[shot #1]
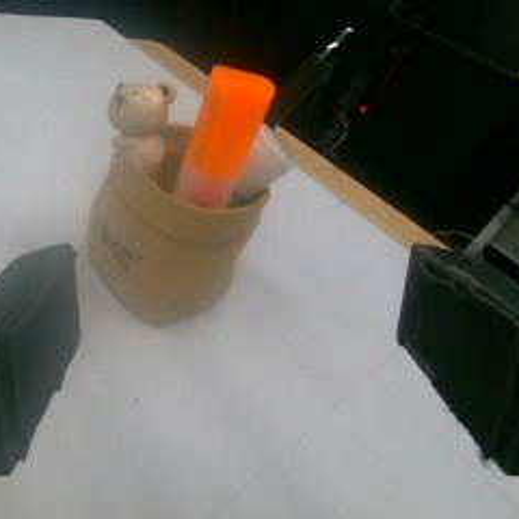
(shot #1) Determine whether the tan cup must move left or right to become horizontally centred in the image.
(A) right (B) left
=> A
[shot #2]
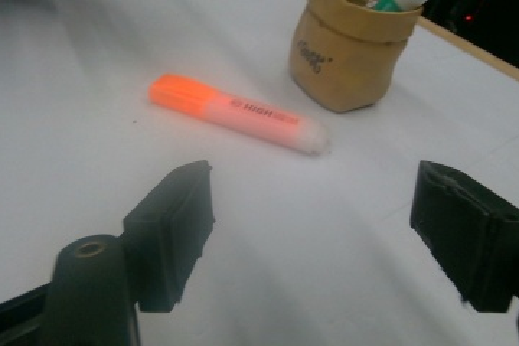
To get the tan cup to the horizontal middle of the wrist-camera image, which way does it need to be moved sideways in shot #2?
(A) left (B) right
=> A
